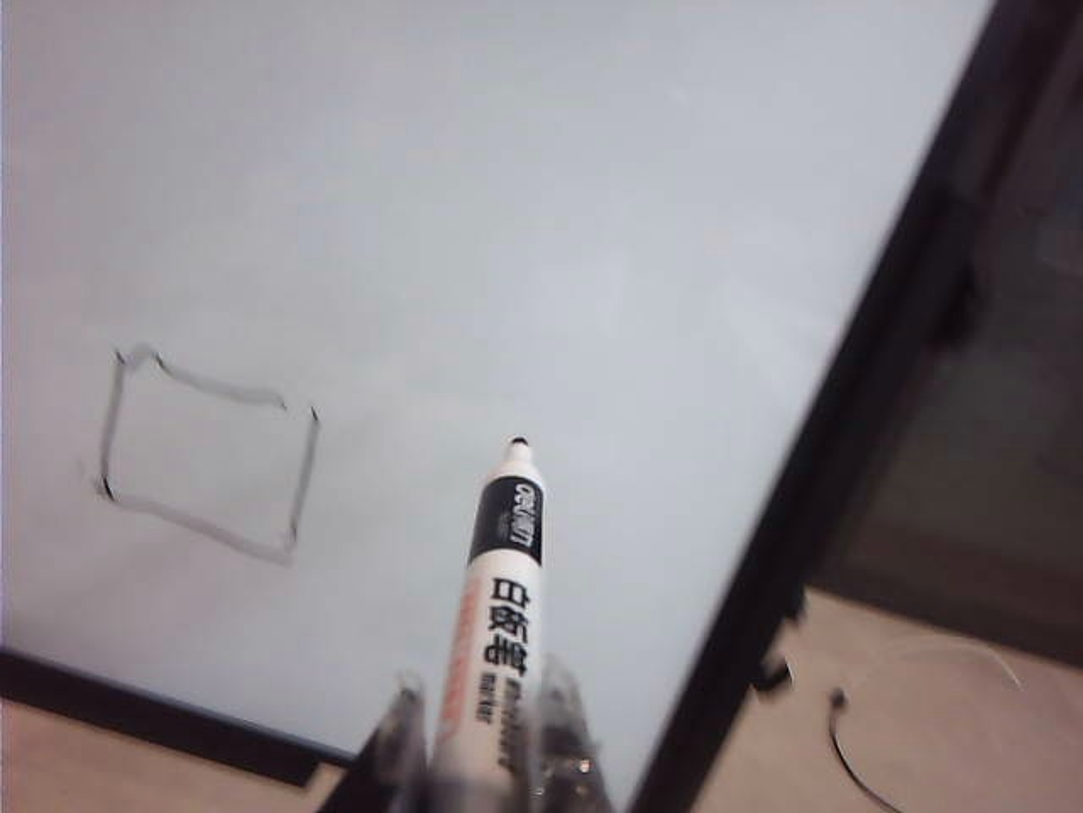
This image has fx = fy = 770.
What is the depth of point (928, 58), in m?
0.350
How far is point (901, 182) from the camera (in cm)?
37.1
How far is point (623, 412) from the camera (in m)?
0.435
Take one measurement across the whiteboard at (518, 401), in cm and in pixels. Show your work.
True size ~ 48.6 cm
Edges: (11, 399), (806, 403)
Apparent size = sqrt((806 - 11)**2 + (403 - 399)**2) = 795 px
